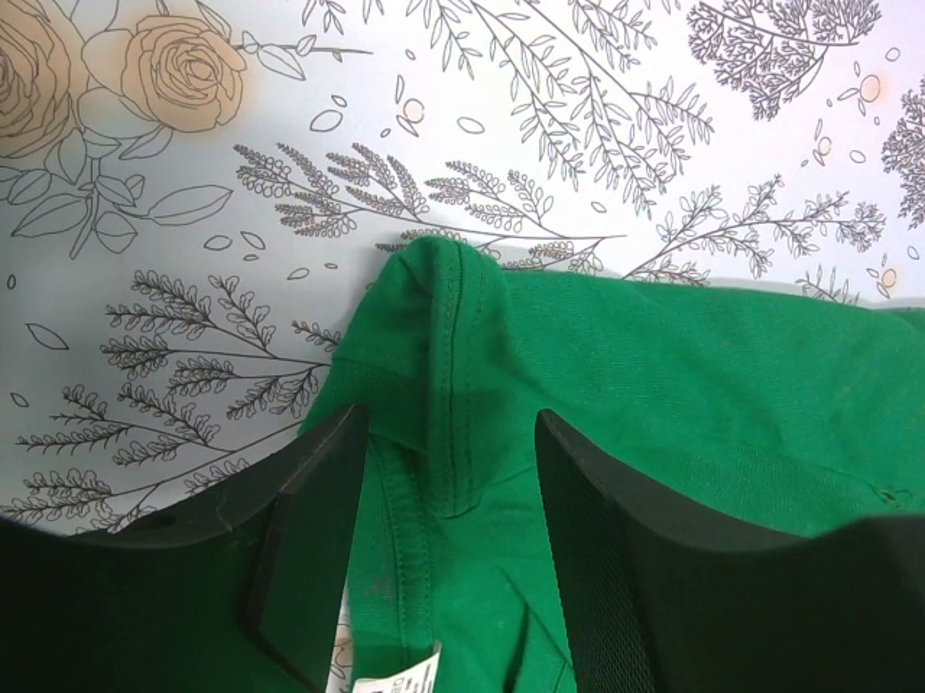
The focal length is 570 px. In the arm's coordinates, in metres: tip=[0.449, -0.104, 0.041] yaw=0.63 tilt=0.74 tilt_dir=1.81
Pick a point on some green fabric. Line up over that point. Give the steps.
Green fabric: pixel (775, 407)
Spot straight below the gripper: (436, 410)
Gap right in the picture ≈ 0.129 m
Gap up in the picture ≈ -0.012 m
Picture right, in the arm's axes = (cos(yaw), sin(yaw)) = (cos(0.63), sin(0.63)) = (0.808, 0.589)
Picture up, in the arm's axes = (-sin(yaw), cos(yaw)) = (-0.589, 0.808)
Move = gap right · picture right + gap up · picture up = 0.129 · (0.808, 0.589) + (-0.012) · (-0.589, 0.808) = (0.111, 0.066) m
Goal = tip + move = (0.449, -0.104) + (0.111, 0.066) = (0.560, -0.038) m
Length of the move = √(0.111² + 0.066²) = 0.129 m
Already lined up (within 0.02 m)? 0.129 ≥ 0.02, so no
